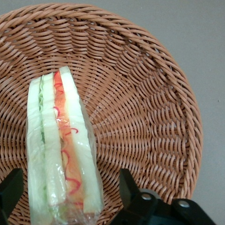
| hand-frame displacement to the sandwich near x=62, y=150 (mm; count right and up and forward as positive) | [-5, 32, -29] |
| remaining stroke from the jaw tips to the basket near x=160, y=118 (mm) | 60 |
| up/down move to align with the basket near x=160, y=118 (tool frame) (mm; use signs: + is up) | 39 |
